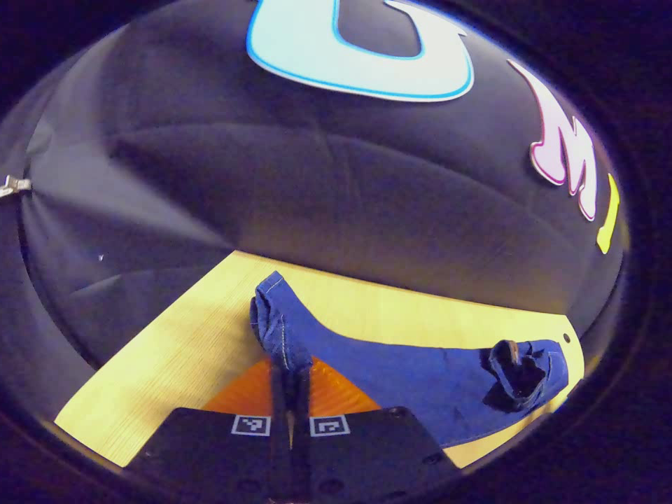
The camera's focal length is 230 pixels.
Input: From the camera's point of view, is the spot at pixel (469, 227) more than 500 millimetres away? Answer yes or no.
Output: No
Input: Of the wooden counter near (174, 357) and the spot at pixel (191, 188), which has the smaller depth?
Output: The wooden counter near (174, 357)
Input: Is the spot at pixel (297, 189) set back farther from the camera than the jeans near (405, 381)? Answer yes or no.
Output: Yes
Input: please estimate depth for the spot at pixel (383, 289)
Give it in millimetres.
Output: Roughly 441 millimetres
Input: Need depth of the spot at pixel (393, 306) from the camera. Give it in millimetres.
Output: Roughly 399 millimetres
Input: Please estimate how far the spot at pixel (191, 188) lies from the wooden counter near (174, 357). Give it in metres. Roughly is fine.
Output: Roughly 0.31 metres
